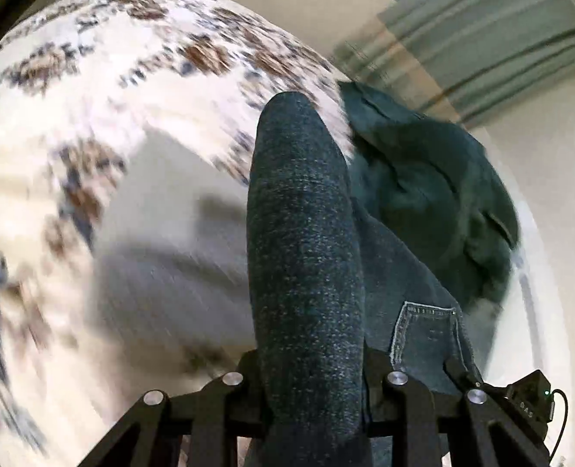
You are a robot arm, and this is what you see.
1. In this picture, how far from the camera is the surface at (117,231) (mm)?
Approximately 227 mm.
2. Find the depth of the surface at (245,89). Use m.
Close to 0.585 m.
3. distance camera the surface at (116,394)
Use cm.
The depth is 21.4 cm.
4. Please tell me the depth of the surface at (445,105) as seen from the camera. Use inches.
It's 47.5 in away.
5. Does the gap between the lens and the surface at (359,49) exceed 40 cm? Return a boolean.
True
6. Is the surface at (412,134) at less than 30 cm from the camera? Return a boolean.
False
